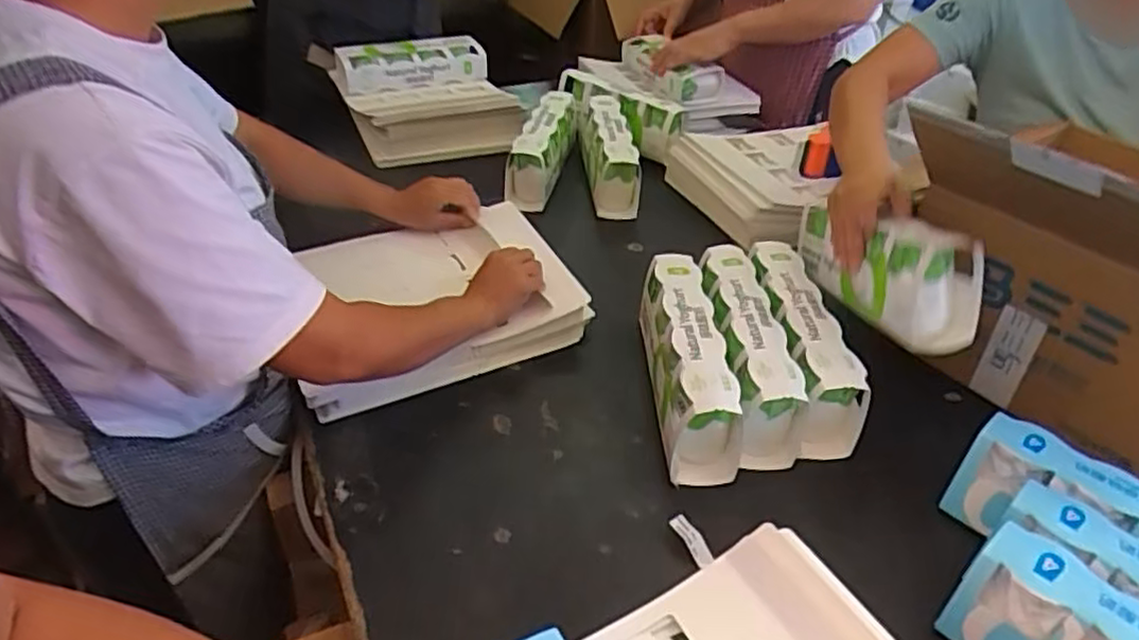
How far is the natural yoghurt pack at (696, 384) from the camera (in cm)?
76.9
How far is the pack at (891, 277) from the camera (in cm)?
79.5
